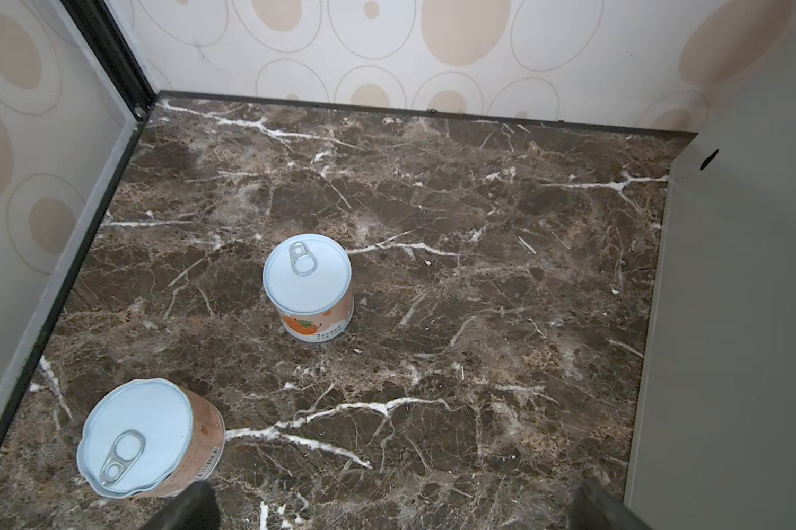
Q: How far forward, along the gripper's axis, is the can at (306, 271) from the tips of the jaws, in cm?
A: 22.8 cm.
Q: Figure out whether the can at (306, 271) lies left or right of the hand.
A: Left.
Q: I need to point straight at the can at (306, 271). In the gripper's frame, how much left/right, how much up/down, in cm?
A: 7.1 cm to the left, 3.0 cm down.
